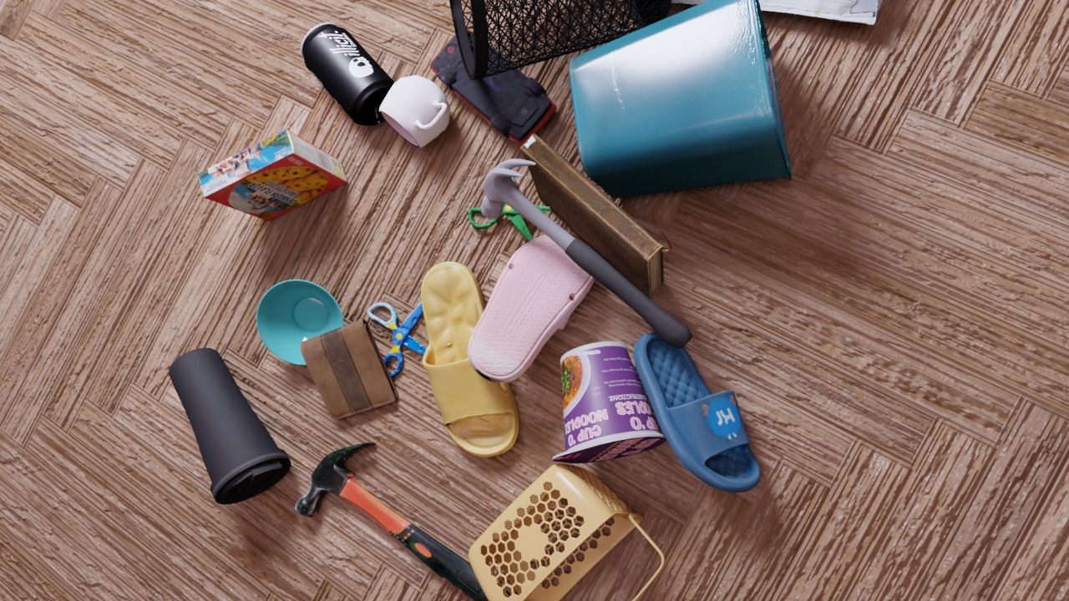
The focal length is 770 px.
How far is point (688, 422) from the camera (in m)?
0.854
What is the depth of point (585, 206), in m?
0.890
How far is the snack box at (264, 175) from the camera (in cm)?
106.6
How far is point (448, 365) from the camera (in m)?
0.949
